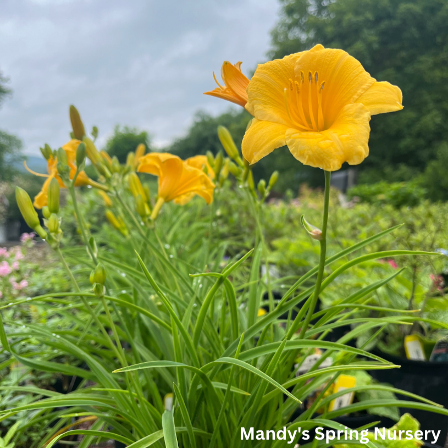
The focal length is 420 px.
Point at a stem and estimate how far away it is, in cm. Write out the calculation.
Position in the image: (321, 258)
Edges: (302, 337), (330, 172)
Size in the image = sqrt((330 - 302)^2 + (337 - 172)^2) = 167 px
Actual size ≈ 8.4 cm
Distance = focal length * actual size / size in the image = 420 * 8.4 / 167 = 21.1 cm
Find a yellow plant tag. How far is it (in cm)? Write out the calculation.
Position in the image: (340, 387)
Edges: (335, 410), (349, 375)
Size in the image = sqrt((349 - 335)^2 + (410 - 375)^2) = 38 px
Actual size ≈ 2.9 cm
Distance = focal length * actual size / size in the image = 420 * 2.9 / 38 = 32.1 cm
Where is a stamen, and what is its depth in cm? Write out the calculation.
Position in the image: (310, 101)
Edges: (308, 71), (313, 130)
Size in the image = sqrt((313 - 308)^2 + (130 - 71)^2) = 59 px
Actual size ≈ 2.9 cm
Distance = focal length * actual size / size in the image = 420 * 2.9 / 59 = 20.6 cm
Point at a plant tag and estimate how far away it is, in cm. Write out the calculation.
Position in the image: (311, 363)
Edges: (296, 368), (330, 358)
Size in the image = sqrt((330 - 296)^2 + (368 - 358)^2) = 35 px
Actual size ≈ 2.9 cm
Distance = focal length * actual size / size in the image = 420 * 2.9 / 35 = 34.8 cm
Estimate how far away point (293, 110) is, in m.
0.22
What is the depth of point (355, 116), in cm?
19.6
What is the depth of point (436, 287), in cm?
39.4
